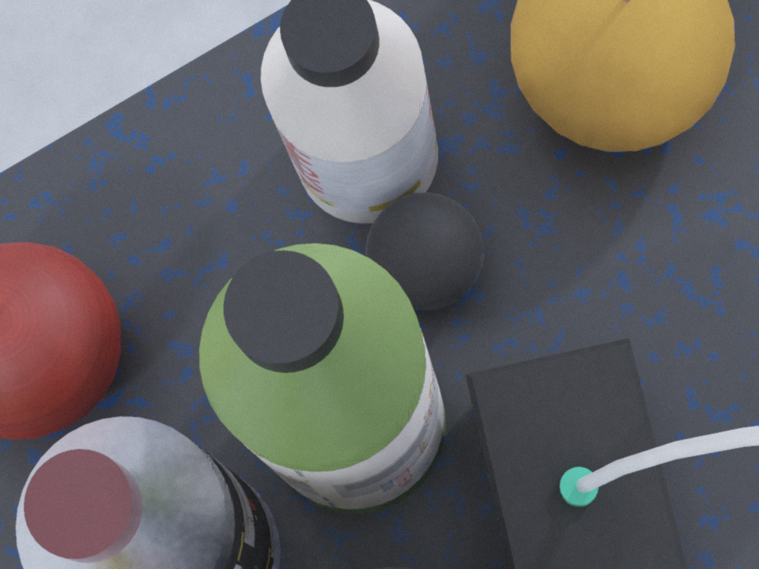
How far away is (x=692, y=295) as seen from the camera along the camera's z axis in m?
0.616

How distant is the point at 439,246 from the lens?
586 mm

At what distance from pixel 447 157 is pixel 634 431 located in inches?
5.69

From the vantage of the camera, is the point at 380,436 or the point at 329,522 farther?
the point at 329,522

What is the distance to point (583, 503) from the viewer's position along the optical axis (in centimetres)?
53.7

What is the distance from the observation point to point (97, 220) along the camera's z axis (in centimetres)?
64.4

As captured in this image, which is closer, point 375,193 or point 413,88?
point 413,88

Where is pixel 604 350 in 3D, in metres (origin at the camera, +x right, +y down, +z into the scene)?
(0.074, 0.022, 0.554)

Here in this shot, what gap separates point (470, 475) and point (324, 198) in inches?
4.49

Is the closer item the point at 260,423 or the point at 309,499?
the point at 260,423

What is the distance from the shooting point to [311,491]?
0.557 meters

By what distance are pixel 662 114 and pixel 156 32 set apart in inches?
38.44

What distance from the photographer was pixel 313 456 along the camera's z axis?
1.567 ft

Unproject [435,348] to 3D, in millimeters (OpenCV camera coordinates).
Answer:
(21, 24, 620)

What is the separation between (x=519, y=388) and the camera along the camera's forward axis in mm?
553

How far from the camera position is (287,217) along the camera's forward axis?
63.8 cm

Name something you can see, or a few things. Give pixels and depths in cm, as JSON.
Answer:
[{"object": "bottle", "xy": [351, 105], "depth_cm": 53.6}]

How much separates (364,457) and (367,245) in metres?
0.127
